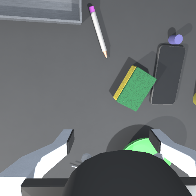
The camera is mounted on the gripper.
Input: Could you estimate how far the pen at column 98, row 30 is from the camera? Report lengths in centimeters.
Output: 33.1
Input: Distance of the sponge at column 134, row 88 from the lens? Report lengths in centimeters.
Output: 35.9
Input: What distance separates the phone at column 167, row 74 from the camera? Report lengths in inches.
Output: 15.4
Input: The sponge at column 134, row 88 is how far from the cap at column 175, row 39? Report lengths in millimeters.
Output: 140
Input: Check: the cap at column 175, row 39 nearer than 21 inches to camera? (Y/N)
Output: Y.
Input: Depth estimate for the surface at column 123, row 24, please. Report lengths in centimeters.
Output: 34.5
